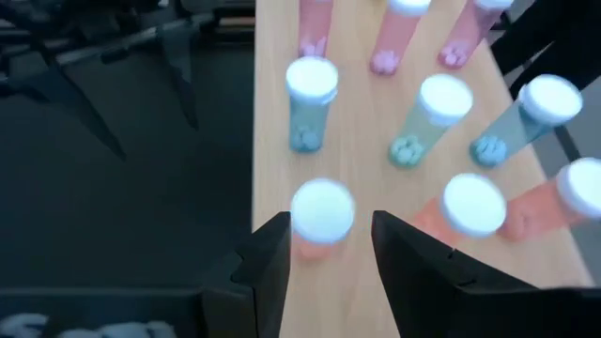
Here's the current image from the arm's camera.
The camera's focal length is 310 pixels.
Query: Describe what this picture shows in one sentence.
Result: Seen from above, a dark two-fingered gripper is over a light wooden surface holding several small see-through pink, blue and green containers with white lids, next to a dark area on the left.
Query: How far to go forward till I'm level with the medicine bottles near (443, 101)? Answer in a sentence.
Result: It's 6.3 cm.
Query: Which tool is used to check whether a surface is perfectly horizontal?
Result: A spirit level
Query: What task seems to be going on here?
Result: Picking up or sorting small lidded containers
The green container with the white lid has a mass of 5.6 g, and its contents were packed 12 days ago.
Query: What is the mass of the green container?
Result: 5.6 g
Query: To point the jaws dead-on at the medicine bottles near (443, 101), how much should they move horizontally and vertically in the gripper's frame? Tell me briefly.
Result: 6.3 cm right and 3.4 cm up, roughly.
